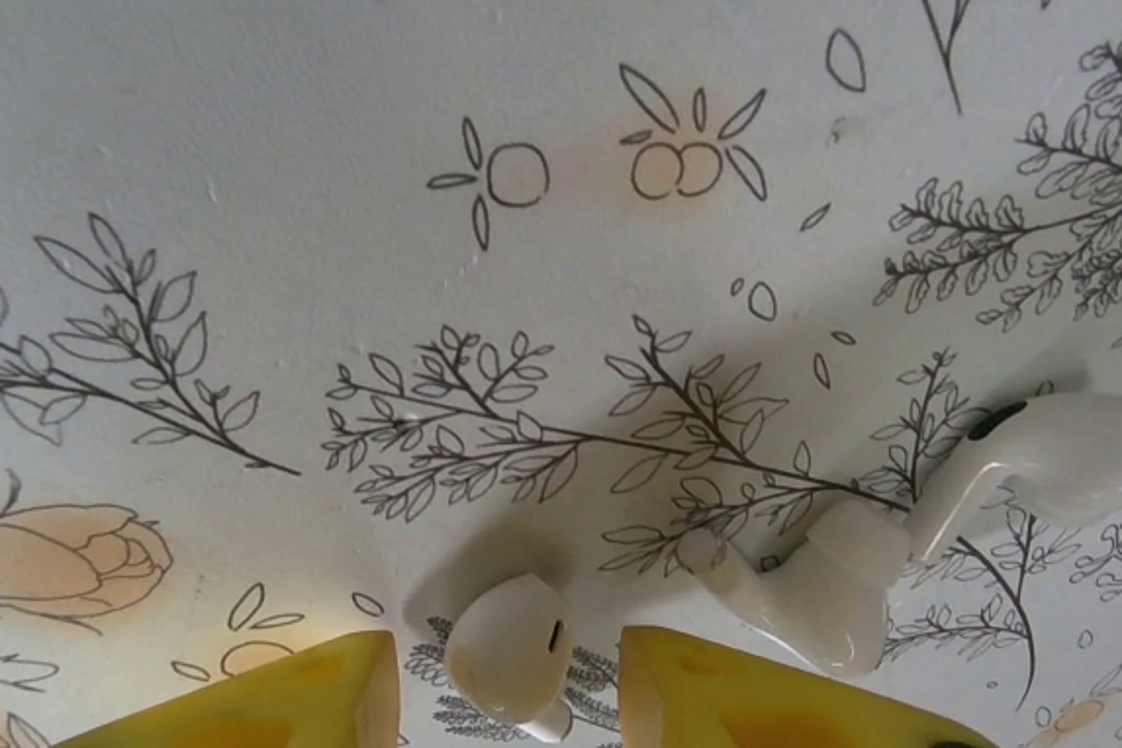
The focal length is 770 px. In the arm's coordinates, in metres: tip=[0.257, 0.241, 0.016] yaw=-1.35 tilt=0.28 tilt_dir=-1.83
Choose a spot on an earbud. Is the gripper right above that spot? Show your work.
Earbud: at (510, 643)
Spot straight below the gripper: (510, 664)
Offset right in the picture ~ 0.000 m
Offset up in the picture ~ 0.008 m
Picture right, in the arm's axes = (cos(yaw), sin(yaw)) = (cos(-1.35), sin(-1.35)) = (0.219, -0.976)
Picture up, in the arm's axes = (-sin(yaw), cos(yaw)) = (0.976, 0.219)
Move = offset right * picture right + offset up * picture up = 0.000 * (0.219, -0.976) + 0.008 * (0.976, 0.219) = (0.008, 0.002) m
New position = tip + move = (0.257, 0.241) + (0.008, 0.002) = (0.265, 0.243) m
Length of the move = sqrt(0.008**2 + 0.002**2) = 0.008 m
Lined up (within 0.02 m)? 0.008 < 0.02, so yes
